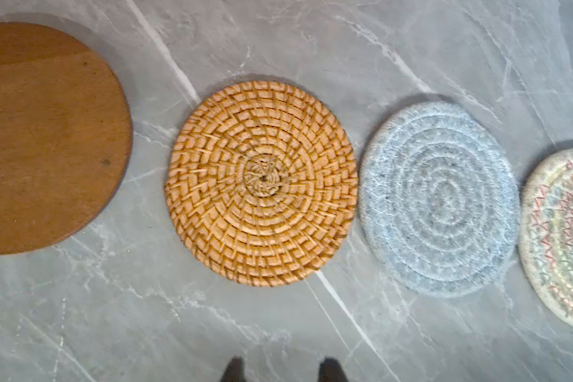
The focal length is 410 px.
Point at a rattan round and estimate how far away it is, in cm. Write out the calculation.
Pixel: (259, 188)
Opposite edges: (241, 283), (285, 84)
Apparent size = √((285 - 241)² + (283 - 84)²) = 204 px
True size ≈ 10.6 cm
Distance from the camera = focal length × true size / apparent size = 410 × 10.6 / 204 = 21.3 cm
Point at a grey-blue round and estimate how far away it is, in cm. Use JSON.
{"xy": [439, 185], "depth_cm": 24.6}
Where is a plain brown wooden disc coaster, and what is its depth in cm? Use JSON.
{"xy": [7, 130], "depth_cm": 20.3}
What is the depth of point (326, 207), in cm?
23.2
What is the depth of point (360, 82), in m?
0.254
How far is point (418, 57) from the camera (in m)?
0.265
